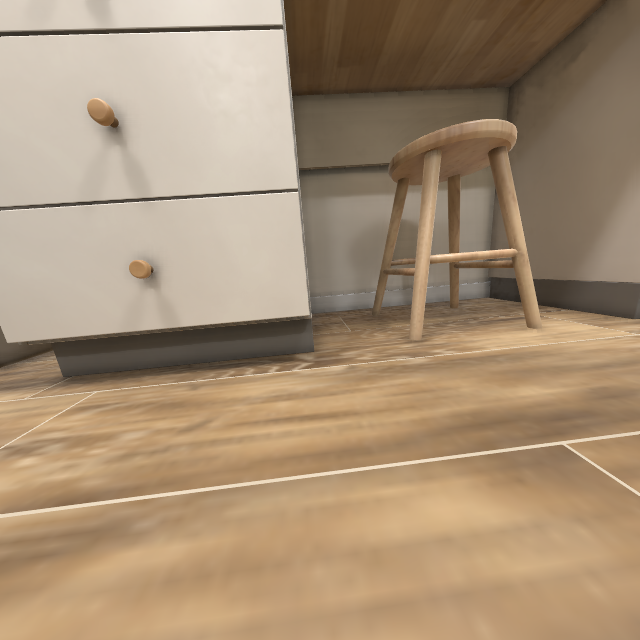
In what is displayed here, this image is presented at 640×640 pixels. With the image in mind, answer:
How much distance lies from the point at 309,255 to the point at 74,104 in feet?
2.21

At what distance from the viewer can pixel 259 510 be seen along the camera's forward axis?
0.18m

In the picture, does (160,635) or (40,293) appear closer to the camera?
(160,635)

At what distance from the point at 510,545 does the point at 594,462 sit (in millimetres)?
130

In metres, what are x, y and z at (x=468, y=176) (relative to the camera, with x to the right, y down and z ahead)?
(0.595, -0.575, 0.904)

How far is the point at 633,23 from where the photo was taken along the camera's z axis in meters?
0.52

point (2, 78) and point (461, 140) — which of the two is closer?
point (2, 78)

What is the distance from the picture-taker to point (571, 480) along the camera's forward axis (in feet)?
0.61

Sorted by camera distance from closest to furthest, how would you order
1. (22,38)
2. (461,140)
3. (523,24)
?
(22,38), (461,140), (523,24)

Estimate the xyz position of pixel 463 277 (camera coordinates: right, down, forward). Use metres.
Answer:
(0.631, -0.187, 0.992)

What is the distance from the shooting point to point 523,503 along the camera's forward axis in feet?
0.56

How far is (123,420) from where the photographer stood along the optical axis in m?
0.32

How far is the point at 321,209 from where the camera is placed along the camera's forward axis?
2.921ft

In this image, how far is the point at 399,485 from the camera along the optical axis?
193 mm

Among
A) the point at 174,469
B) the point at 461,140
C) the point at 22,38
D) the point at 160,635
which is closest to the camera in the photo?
the point at 160,635

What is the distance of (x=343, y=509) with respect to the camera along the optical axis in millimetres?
177

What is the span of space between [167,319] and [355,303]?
0.71m

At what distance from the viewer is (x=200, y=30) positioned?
33.2 centimetres

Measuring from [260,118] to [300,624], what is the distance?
54.3cm

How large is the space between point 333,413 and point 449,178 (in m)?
0.78

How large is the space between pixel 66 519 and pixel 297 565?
200 mm

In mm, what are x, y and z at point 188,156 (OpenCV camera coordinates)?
(-210, -262, 361)

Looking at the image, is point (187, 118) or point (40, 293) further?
point (40, 293)
